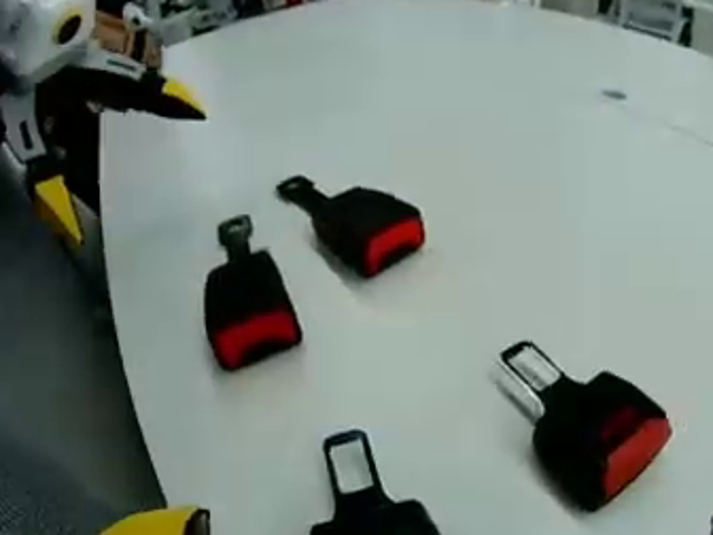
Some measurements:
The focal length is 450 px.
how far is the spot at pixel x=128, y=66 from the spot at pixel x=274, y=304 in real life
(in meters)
Roughly 0.242 m in a straight line.

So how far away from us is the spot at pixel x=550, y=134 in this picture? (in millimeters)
It's 410 mm away.

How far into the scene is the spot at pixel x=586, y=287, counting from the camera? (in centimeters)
That's 24.6 cm.

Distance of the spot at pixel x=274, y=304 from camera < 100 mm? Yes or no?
no

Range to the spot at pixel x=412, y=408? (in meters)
I'd estimate 0.208 m.

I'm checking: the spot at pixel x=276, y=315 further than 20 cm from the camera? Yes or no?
yes

